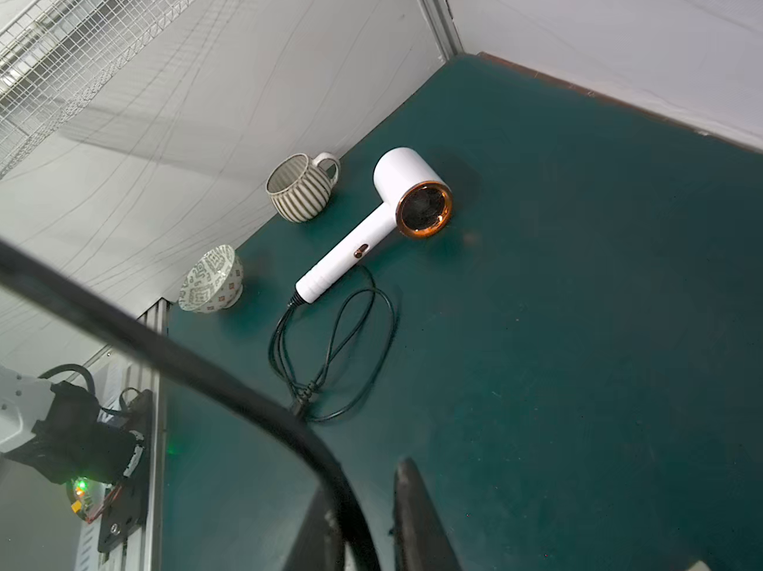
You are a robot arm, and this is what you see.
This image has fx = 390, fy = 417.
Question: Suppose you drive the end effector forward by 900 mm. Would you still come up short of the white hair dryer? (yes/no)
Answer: No.

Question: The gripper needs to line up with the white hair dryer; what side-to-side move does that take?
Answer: Measured left/right from the fingertips, the white hair dryer sits 65 mm to the right.

